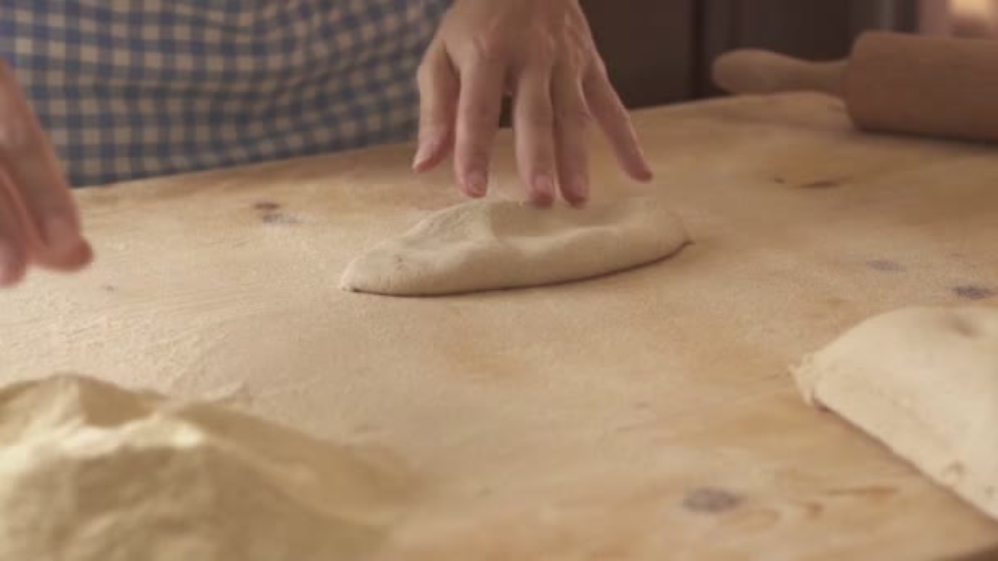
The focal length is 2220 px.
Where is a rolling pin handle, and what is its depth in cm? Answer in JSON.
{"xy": [775, 72], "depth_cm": 163.9}
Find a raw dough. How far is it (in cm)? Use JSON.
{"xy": [516, 246], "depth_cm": 124.9}
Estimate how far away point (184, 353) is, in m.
1.162
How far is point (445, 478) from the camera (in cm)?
103.8
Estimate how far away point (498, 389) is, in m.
1.118
